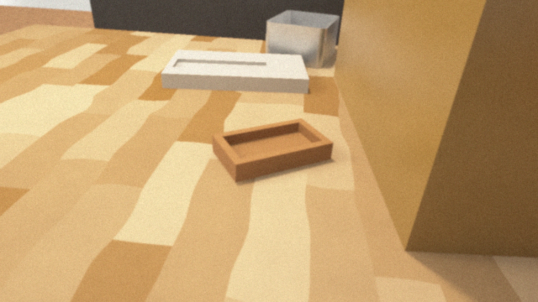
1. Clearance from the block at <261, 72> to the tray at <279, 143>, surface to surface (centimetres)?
12.6 cm
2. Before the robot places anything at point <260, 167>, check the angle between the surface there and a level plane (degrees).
90°
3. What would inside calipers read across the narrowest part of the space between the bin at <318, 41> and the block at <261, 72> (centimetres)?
0.7 cm
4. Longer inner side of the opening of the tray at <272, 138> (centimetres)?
9.0 cm
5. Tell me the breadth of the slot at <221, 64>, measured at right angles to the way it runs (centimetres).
4.2 cm
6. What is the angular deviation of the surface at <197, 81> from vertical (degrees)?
0°
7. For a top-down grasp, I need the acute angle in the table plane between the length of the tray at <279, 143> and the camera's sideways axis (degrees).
27°
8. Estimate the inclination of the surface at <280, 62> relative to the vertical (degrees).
90°
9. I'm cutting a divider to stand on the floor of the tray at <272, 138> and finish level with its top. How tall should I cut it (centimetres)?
1.2 cm
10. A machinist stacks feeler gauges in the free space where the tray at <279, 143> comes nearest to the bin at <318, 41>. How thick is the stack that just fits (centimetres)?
24.9 cm
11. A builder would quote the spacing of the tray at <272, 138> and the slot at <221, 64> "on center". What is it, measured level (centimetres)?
23.7 cm
